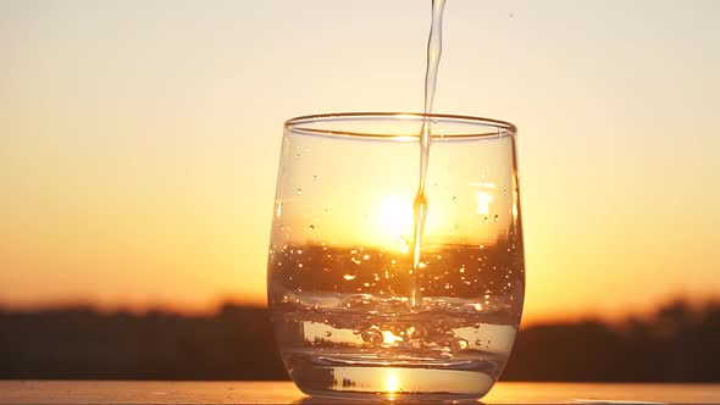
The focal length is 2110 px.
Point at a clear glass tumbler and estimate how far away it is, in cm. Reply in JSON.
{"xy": [375, 258], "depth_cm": 65.6}
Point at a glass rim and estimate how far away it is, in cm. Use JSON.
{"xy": [400, 116], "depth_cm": 67.0}
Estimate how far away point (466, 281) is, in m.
0.661
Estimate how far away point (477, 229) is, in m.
0.669
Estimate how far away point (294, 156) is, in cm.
68.7
